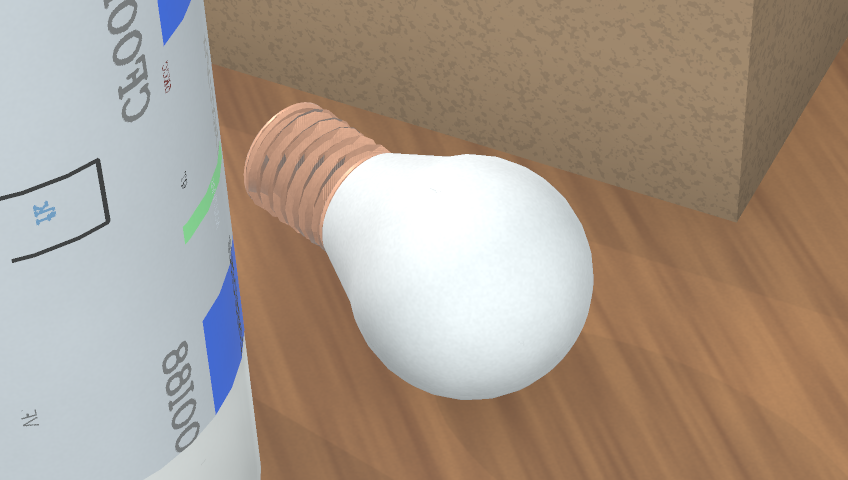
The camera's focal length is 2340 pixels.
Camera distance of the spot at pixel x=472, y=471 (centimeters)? It's 47.2 centimeters away.
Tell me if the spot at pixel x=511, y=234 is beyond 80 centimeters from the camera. no
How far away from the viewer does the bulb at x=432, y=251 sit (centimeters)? Its depth is about 45.4 centimeters.
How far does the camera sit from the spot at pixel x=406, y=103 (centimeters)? 54.8 centimeters from the camera.
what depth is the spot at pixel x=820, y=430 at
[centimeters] About 47.6 centimeters.
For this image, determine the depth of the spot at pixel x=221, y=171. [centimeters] I'd say 41.4 centimeters.
